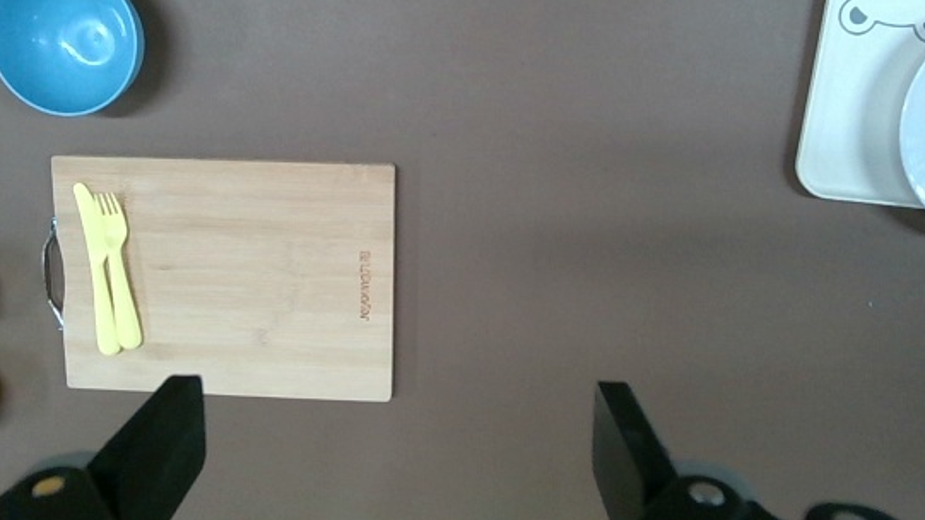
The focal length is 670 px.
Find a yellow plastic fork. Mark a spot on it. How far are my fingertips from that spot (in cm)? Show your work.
Where the fingertips would meet: pixel (399, 418), depth ~ 16.4 cm
Yellow plastic fork: pixel (115, 228), depth ~ 63.4 cm
Forward = object depth - fingertip depth = 63.4 - 16.4 = 47.0 cm
Right of the fingertips ~ -30.3 cm
Down from the fingertips ~ -0.5 cm
Distance = sqrt(forward**2 + right**2 + down**2) = sqrt(47.0**2 + (-30.3)**2 + (-0.5)**2) = 55.9 cm
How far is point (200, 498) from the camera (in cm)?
69.1
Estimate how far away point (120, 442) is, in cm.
11.9
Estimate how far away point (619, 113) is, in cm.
62.6
